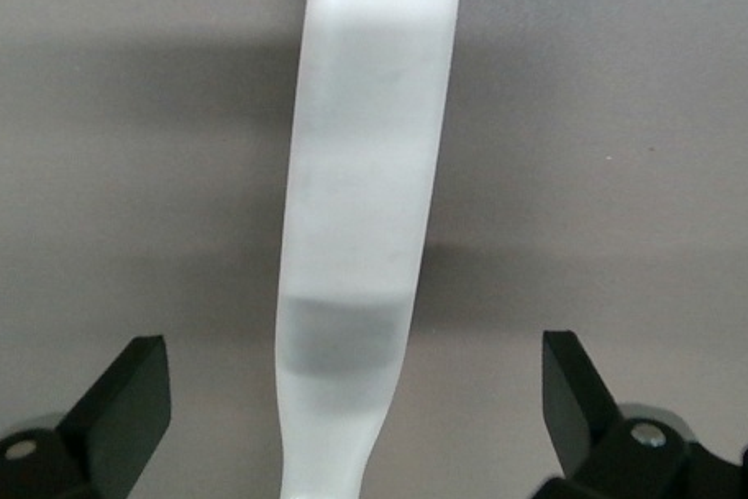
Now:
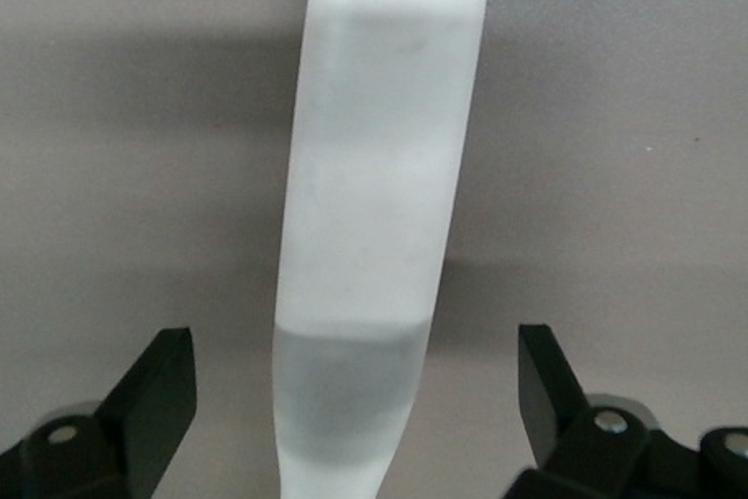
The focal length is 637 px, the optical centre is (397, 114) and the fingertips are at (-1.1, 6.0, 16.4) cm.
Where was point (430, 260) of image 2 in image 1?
[411, 255]
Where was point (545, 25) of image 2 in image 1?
[514, 49]
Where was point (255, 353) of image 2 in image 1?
[259, 331]
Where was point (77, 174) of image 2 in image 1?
[95, 169]
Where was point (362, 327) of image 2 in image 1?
[352, 304]
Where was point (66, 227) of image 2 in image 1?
[84, 216]
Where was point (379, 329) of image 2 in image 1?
[367, 305]
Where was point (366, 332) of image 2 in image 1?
[356, 308]
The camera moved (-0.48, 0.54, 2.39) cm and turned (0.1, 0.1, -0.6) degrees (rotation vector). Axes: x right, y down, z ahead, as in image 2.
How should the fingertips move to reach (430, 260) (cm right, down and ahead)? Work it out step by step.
Match in image 1: (411, 255)
Lens distortion: small
With the camera's turn undone = (411, 255) rotated by (-0.1, -0.1, 0.6) degrees = (408, 256)
Shift in x = 408 - 430 = -22 px
Pixels from centre = 408 - 397 = 11 px
Depth = (focal length · move right - pixels from centre · move ahead) / shift = (637 · (-0.48) - 11 · 2.39) / (-22) = (-305.76 - 26.29) / (-22) = -332.05 / (-22) = 15.1 cm
Right of the camera = (x - centre x) · depth / focal length = (430 - 397) · 15.1 / 637 = 0.8 cm
Down from the camera = (y - centre y) · depth / focal length = (260 - 114) · 15.1 / 637 = 3.5 cm
From the fingertips = (right, down, depth) - fingertips = (0.8, 3.5, 15.1) - (-1.1, 6.0, 16.4) = (1.9, -2.5, -1.3) cm
Between the fingers? no
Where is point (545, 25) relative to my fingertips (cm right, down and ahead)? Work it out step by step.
Match in image 1: (514, 49)
Lens distortion: small
With the camera's turn undone = (514, 49) rotated by (-0.1, -0.1, 0.6) degrees = (513, 51)
Shift in x = 513 - 545 = -32 px
Pixels from centre = 513 - 397 = 116 px
Depth = (focal length · move right - pixels from centre · move ahead) / shift = (637 · (-0.48) - 116 · 2.39) / (-32) = (-305.76 - 277.24) / (-32) = -583 / (-32) = 18.2 cm
Right of the camera = (x - centre x) · depth / focal length = (545 - 397) · 18.2 / 637 = 4.2 cm
Down from the camera = (y - centre y) · depth / focal length = (25 - 114) · 18.2 / 637 = -2.5 cm
From the fingertips = (right, down, depth) - fingertips = (4.2, -2.5, 18.2) - (-1.1, 6.0, 16.4) = (5.3, -8.5, 1.8) cm
Between the fingers? no
